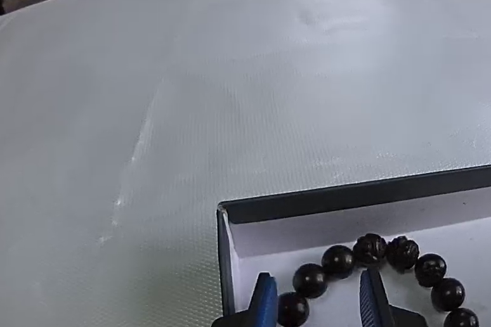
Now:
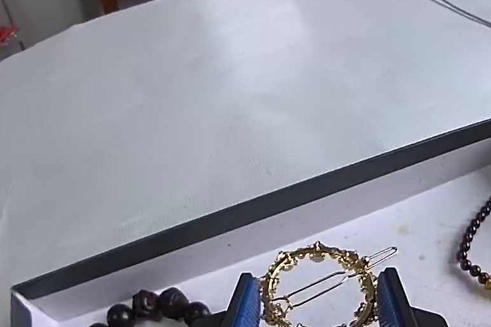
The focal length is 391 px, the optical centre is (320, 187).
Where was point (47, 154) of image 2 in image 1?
[205, 74]
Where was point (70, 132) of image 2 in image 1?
[234, 58]
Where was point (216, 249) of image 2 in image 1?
[454, 204]
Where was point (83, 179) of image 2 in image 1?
[260, 108]
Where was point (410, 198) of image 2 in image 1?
out of view
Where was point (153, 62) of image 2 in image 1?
[323, 13]
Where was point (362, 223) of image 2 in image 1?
out of view
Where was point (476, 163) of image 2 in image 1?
out of view
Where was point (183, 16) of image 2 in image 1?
out of view
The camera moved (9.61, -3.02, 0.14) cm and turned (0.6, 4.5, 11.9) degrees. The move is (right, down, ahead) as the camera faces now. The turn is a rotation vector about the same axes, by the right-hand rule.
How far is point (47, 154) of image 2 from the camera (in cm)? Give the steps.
Match in image 1: (205, 74)
Lens distortion: too large to triangulate
Estimated depth ≈ 24.5 cm
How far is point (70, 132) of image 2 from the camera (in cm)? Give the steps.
Match in image 1: (234, 58)
Lens distortion: too large to triangulate
Estimated depth ≈ 25.9 cm
